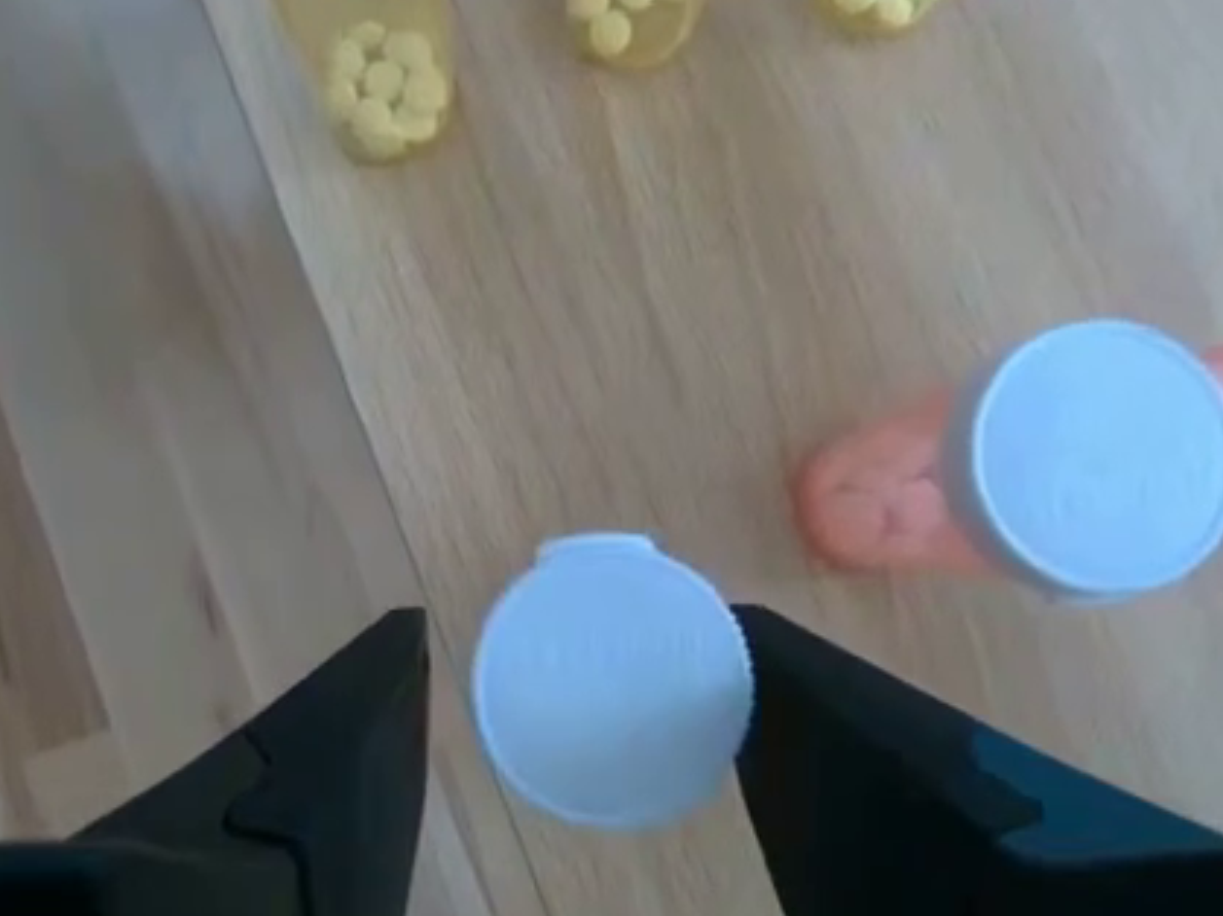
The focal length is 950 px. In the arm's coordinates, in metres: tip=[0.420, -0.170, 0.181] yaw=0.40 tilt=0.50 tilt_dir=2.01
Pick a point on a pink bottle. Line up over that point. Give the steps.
Pink bottle: at (614, 681)
Spot straight below the gripper: (592, 643)
Error right in the image: about 0.000 m
Error up in the image: about -0.002 m
Image right, in the arm's axes = (cos(yaw), sin(yaw)) = (cos(0.40), sin(0.40)) = (0.921, 0.389)
Image up, in the arm's axes = (-sin(yaw), cos(yaw)) = (-0.389, 0.921)
Move = error right * image right + error up * image up = 0.000 * (0.921, 0.389) + (-0.002) * (-0.389, 0.921) = (0.001, -0.002) m
New position = tip + move = (0.420, -0.170) + (0.001, -0.002) = (0.421, -0.172) m
Distance to move = sqrt(0.001^2 + (-0.002)^2) = 0.002 m
Lined up already (within 0.02 m)? 0.002 < 0.02, so yes
